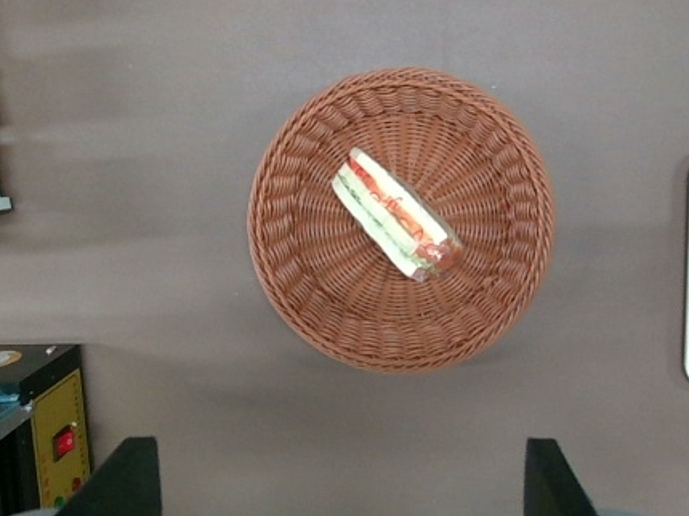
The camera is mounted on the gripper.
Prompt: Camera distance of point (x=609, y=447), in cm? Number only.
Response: 64.8

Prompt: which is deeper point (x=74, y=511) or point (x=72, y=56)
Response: point (x=72, y=56)

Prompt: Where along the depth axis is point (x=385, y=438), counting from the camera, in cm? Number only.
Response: 65.8

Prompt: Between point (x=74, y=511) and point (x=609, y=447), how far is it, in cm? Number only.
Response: 64.8

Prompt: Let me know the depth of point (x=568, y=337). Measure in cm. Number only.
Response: 63.0

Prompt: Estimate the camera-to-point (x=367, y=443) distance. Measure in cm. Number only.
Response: 66.0

